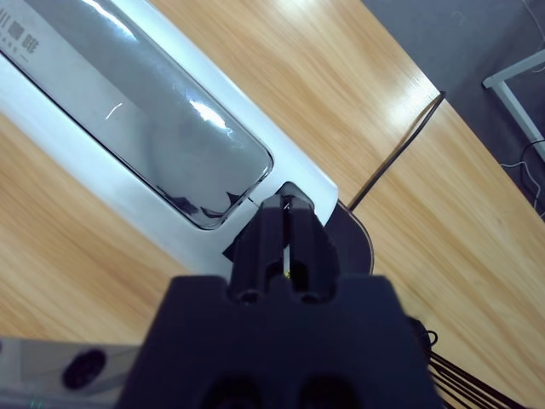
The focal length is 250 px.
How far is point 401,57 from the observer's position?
39.0 centimetres

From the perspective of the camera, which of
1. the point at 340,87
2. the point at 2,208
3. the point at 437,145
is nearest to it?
the point at 2,208

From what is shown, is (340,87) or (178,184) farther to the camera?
(340,87)

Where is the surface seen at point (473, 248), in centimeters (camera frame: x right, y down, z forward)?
(32.0, 5.2, 41.4)

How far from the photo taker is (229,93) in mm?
126

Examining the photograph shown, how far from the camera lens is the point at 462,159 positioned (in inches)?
16.16

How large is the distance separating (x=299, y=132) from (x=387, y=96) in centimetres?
15.3

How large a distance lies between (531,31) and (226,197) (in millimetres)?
2344

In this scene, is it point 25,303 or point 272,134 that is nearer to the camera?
point 272,134

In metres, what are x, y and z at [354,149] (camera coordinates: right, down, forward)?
(0.110, -0.099, 0.371)

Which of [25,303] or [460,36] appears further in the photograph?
[460,36]

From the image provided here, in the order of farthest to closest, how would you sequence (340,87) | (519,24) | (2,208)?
(519,24) > (340,87) > (2,208)

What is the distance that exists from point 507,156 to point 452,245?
1433 millimetres

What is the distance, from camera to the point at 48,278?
28.7cm

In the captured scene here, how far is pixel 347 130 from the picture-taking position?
36.9 cm

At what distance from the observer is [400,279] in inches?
15.15

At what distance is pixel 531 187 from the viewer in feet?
4.64

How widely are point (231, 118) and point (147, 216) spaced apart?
62mm

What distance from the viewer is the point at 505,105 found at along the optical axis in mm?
1338

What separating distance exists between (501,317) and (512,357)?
0.08 metres

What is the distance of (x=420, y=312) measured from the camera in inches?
15.41

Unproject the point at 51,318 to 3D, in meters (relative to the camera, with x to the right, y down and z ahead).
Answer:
(-0.264, 0.118, 0.286)

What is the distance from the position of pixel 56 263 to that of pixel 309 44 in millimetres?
429
